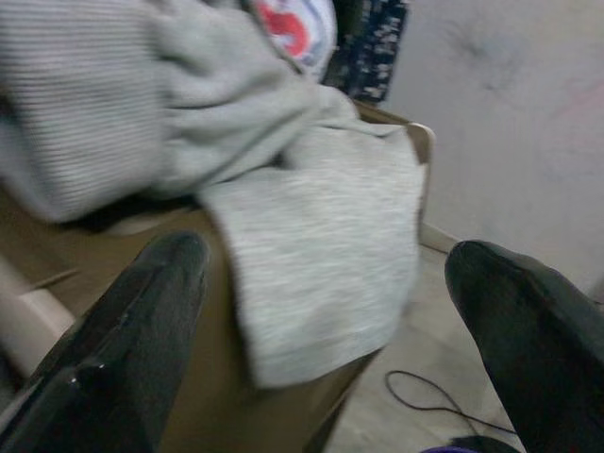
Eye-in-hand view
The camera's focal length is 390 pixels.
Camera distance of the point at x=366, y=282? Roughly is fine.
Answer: 8 inches
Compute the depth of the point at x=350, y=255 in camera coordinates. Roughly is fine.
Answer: 8 inches
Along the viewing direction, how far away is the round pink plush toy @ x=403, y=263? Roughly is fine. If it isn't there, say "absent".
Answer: absent
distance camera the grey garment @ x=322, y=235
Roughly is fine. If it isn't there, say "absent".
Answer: 8 inches
